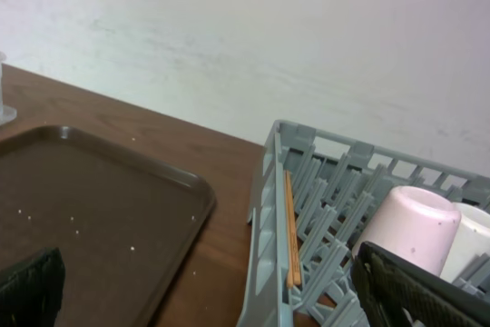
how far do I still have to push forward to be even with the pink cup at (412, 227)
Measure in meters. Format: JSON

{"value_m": 0.140}

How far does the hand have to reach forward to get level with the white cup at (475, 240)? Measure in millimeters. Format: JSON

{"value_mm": 165}

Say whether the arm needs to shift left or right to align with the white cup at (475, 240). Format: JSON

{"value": "right"}

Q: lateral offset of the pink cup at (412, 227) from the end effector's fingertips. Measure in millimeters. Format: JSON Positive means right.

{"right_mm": 183}

